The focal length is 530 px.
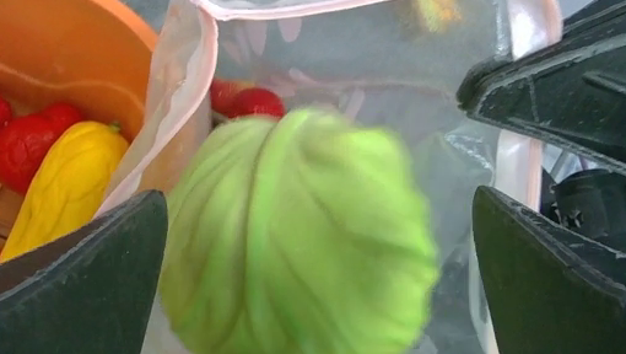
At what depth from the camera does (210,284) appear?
15.8 cm

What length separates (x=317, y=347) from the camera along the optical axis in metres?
0.155

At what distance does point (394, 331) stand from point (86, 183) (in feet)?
0.622

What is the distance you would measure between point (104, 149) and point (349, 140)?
0.171 meters

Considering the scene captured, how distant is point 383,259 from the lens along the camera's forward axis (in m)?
0.153

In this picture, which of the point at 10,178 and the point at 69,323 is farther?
the point at 10,178

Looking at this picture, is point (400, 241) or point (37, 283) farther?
point (400, 241)

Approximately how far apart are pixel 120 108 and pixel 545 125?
223 millimetres

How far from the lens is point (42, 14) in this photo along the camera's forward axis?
0.260 metres

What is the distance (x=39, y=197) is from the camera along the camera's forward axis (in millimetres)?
273

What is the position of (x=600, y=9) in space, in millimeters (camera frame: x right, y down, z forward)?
(89, -52, 158)

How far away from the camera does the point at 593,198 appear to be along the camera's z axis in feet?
1.420

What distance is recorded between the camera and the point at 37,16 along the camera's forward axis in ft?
0.862

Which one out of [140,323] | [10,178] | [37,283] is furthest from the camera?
[10,178]

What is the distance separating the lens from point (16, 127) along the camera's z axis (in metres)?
0.300

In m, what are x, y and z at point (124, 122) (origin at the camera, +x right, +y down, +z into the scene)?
(-0.105, -0.031, 0.297)

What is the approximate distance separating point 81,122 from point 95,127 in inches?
1.39

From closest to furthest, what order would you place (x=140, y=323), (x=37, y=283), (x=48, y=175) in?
1. (x=37, y=283)
2. (x=140, y=323)
3. (x=48, y=175)

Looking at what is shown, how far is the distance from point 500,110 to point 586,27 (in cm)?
3.6

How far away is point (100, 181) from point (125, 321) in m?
0.174

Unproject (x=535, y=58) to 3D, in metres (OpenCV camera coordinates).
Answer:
(0.066, -0.035, 0.152)

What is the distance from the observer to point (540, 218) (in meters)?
0.115

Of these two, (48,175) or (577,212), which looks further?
(577,212)
